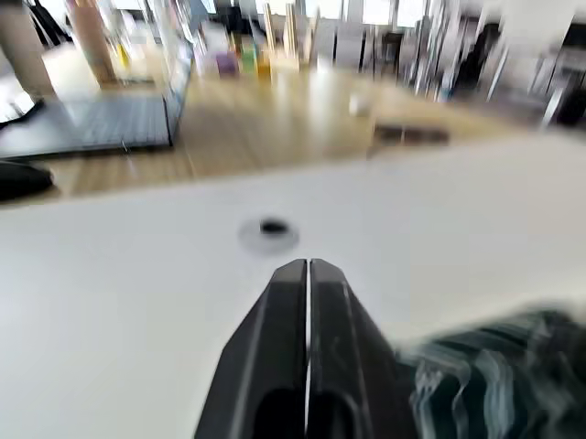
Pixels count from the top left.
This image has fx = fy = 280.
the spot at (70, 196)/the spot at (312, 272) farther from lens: the spot at (70, 196)
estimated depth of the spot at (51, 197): 305 mm
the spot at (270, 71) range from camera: 897 mm
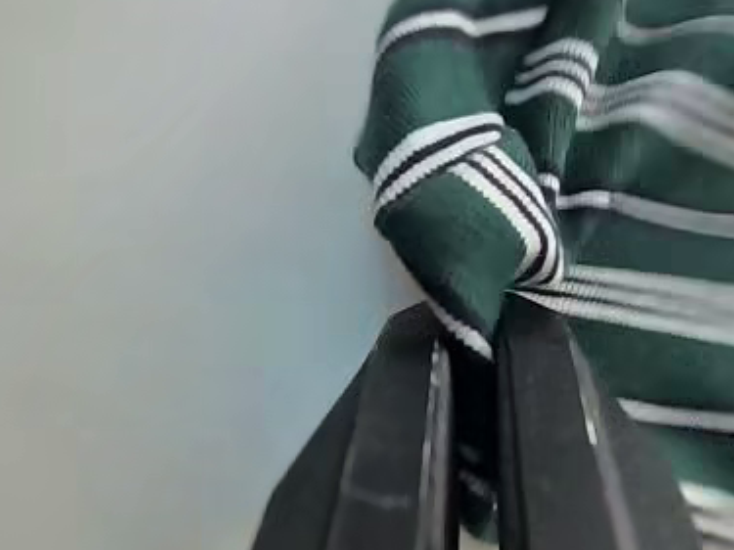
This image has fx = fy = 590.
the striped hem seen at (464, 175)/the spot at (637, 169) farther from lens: the spot at (637, 169)
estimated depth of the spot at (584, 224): 99 mm
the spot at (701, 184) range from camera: 98 mm
